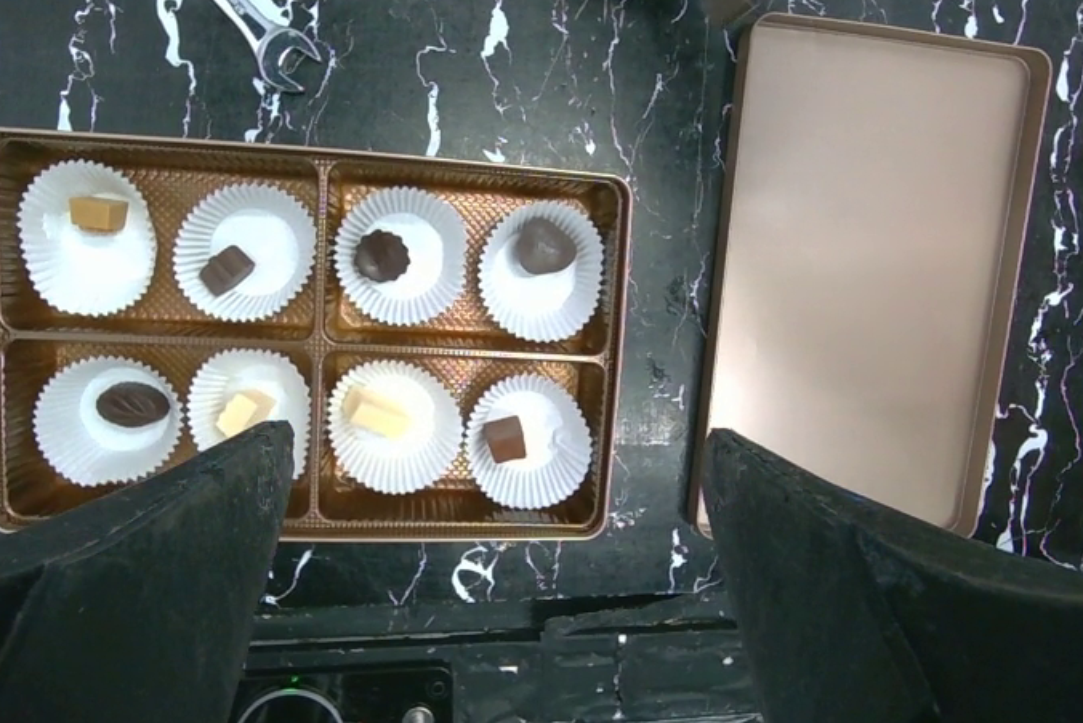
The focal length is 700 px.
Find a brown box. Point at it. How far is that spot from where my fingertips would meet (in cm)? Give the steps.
Where the fingertips would meet: pixel (493, 440), depth ≈ 14.9 cm
Brown box: pixel (319, 339), depth ≈ 35.8 cm
Ahead = object depth − fingertip depth = 35.8 − 14.9 = 20.9 cm
Right of the fingertips ≈ -9.3 cm
Down from the fingertips ≈ -2.7 cm
Distance = √(ahead² + right² + down²) = √(20.9² + (-9.3)² + (-2.7)²) = 23.0 cm
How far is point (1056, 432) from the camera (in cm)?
47.8
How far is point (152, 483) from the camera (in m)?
0.105
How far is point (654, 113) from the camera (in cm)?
41.3
